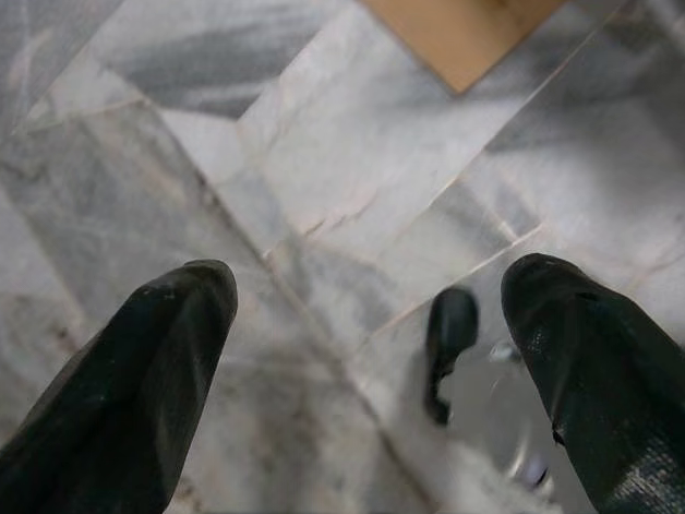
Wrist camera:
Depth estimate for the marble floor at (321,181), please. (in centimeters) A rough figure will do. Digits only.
69
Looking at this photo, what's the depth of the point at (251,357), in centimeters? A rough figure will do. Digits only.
70
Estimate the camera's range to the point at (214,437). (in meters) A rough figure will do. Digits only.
0.70
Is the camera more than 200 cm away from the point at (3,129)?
No.
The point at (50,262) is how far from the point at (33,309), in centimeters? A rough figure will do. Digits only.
9
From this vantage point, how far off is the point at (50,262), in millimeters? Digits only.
783
